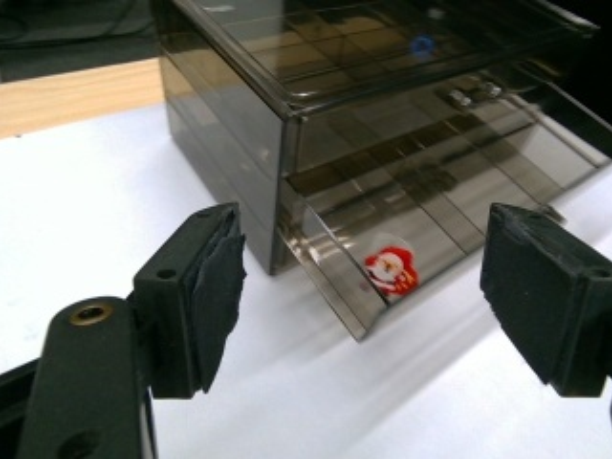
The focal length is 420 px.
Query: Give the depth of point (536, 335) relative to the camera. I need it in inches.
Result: Roughly 3.2 inches
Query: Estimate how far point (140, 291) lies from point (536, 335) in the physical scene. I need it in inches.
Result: Roughly 3.0 inches
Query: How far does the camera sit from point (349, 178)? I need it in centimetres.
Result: Roughly 20.1 centimetres
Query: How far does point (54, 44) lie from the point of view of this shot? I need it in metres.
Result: Roughly 1.431 metres
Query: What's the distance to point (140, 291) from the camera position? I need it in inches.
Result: Roughly 2.9 inches
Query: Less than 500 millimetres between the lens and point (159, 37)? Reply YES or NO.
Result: YES
